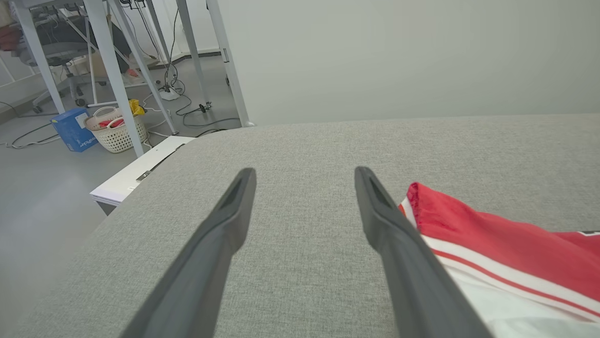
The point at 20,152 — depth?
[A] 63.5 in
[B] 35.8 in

[A]

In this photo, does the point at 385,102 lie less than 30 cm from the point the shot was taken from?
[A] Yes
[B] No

[B]

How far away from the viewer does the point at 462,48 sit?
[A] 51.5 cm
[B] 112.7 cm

[A]

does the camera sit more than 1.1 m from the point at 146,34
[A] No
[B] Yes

[B]

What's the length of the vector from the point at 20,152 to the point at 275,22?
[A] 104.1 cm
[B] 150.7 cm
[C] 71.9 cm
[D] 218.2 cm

[D]

